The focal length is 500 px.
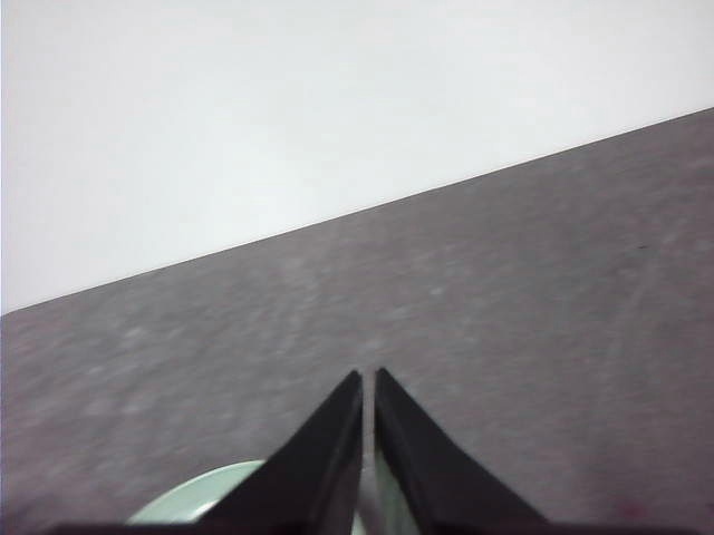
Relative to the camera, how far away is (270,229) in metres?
0.782

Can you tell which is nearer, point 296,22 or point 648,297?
point 648,297

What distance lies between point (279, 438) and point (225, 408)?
0.081 metres

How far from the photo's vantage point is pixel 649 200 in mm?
511

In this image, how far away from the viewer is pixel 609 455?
11.33 inches

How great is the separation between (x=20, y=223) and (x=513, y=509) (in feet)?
3.117

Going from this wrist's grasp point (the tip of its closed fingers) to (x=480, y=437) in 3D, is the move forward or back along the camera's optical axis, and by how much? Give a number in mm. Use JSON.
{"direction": "forward", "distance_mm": 207}

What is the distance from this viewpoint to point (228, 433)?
16.52 inches

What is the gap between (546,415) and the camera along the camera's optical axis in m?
0.327

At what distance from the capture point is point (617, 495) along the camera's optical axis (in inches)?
10.53

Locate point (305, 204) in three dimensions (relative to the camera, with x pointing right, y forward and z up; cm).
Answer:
(-9.2, 75.6, 9.3)

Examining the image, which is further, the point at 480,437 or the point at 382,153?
the point at 382,153

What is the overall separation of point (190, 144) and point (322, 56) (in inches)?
9.13

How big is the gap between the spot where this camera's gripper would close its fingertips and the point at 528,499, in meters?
0.208

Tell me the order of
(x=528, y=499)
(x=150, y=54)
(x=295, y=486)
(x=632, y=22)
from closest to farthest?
(x=295, y=486) < (x=528, y=499) < (x=632, y=22) < (x=150, y=54)

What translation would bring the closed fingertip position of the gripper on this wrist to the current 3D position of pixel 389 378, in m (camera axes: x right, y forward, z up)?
(0.005, -0.007, 0.004)

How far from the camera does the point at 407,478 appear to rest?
0.077 meters

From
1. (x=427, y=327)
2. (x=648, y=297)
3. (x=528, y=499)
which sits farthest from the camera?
(x=427, y=327)

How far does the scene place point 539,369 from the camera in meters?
0.363

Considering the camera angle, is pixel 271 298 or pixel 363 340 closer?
pixel 363 340

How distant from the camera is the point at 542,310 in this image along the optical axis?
1.370ft

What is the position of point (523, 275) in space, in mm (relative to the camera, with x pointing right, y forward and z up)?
(147, 470, -9)

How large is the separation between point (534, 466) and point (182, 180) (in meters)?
0.640

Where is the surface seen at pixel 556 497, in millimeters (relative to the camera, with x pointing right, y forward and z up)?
(104, 278, -127)

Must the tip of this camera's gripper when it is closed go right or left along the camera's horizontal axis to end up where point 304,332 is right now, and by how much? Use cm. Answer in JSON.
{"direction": "left", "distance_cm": 6.5}

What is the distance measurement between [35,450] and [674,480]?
1.777 ft

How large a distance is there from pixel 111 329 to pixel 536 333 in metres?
0.566
